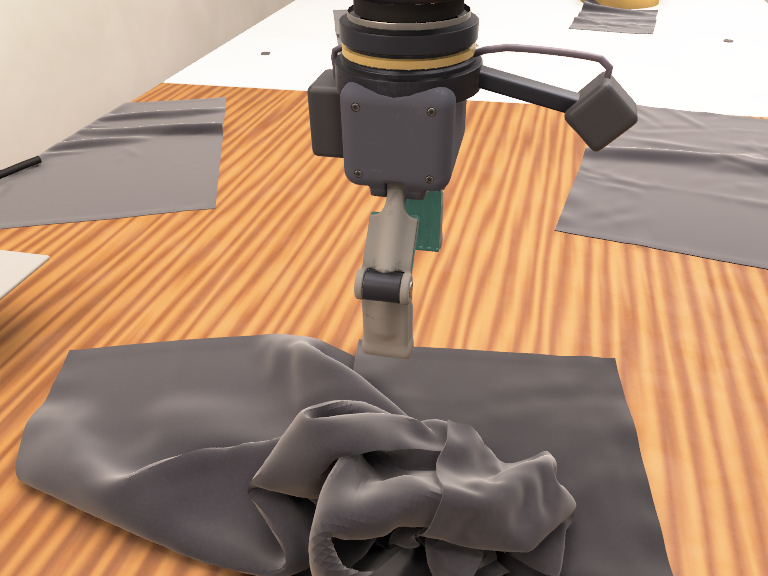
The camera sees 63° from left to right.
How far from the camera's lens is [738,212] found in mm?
873

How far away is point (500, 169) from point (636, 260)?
0.978 ft

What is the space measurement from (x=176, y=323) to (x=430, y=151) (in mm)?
487

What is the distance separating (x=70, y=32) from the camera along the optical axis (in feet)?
5.49

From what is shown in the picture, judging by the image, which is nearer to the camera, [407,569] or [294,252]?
[407,569]

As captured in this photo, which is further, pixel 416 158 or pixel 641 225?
pixel 641 225

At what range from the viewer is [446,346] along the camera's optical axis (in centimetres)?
65.2

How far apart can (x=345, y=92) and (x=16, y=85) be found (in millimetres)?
1559

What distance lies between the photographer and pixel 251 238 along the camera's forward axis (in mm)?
838

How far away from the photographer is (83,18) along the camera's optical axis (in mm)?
1714

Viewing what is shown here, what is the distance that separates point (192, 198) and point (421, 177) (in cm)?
71.3

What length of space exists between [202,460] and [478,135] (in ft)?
2.63

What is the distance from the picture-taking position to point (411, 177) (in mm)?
294

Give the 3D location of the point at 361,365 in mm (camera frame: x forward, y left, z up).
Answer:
(611, 22, -75)

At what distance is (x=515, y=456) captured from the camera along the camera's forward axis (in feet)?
1.75

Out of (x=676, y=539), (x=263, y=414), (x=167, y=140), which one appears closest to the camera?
(x=676, y=539)

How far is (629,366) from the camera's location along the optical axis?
623 millimetres

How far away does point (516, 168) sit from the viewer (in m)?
1.00

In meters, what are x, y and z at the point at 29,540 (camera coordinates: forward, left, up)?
(0.477, 0.267, -0.190)

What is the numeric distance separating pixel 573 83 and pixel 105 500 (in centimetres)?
122.3

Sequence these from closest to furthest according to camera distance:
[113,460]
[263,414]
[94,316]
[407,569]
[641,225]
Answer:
1. [407,569]
2. [113,460]
3. [263,414]
4. [94,316]
5. [641,225]

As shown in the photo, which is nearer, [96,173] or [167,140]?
[96,173]

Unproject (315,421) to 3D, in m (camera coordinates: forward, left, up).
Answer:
(0.437, 0.047, -0.092)
